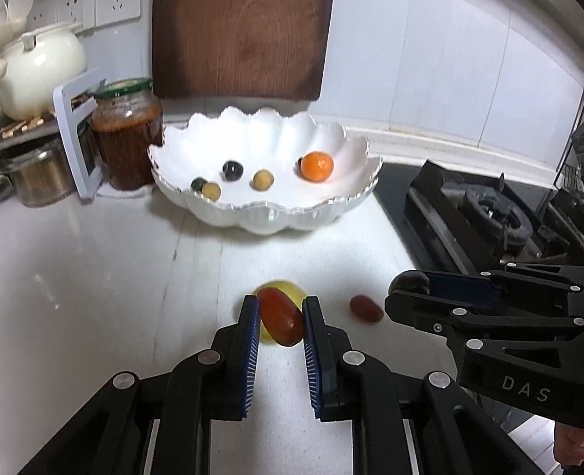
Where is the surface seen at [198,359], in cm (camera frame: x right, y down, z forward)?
(-2.6, 3.5, 7.2)

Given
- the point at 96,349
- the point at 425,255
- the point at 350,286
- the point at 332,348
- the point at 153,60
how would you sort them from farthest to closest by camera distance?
the point at 153,60 → the point at 425,255 → the point at 350,286 → the point at 96,349 → the point at 332,348

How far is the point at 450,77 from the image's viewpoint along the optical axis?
1.392 ft

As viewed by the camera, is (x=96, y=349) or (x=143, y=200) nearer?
(x=96, y=349)

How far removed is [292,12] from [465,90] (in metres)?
0.38

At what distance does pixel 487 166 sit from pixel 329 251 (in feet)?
1.76

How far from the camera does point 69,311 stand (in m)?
0.20

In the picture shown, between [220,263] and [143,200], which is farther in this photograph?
[143,200]

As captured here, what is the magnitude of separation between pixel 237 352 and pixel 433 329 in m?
0.10

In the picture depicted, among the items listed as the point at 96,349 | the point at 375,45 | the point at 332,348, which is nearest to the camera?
the point at 332,348

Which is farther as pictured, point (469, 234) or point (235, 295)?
point (469, 234)

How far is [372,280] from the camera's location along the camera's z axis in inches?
10.79

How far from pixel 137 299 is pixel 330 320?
17.4cm

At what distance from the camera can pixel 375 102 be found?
1.501ft

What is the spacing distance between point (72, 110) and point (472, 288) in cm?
43.1

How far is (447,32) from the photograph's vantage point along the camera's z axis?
0.36m

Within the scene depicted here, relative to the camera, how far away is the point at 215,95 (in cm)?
38.9

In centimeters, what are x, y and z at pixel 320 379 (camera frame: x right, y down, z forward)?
(0.8, 3.8, 6.9)

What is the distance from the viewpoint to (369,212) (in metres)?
0.36

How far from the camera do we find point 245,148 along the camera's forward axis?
428 mm

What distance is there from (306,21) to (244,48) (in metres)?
0.10

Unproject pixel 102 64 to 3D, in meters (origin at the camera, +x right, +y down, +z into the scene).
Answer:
(-0.320, -0.295, 0.333)

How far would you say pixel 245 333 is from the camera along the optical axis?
8.8 centimetres
